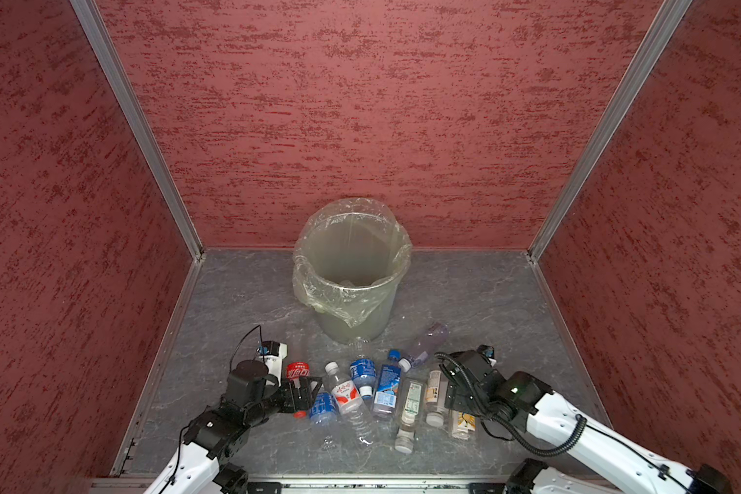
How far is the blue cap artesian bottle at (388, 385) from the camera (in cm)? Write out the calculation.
Opposite edges: (382, 420), (394, 350)
Actual size ≈ 18.3 cm
Size in the image = √((394 - 382)² + (420 - 350)²) = 71 px
Focal length ≈ 350 px
Depth = focal length × actual size / size in the image = 350 × 18.3 / 71 = 90.2 cm
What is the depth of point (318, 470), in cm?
80.4
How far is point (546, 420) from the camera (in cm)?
51.9
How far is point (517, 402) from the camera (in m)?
0.55
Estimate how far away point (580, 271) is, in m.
1.04
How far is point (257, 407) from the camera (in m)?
0.66
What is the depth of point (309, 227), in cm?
88.3
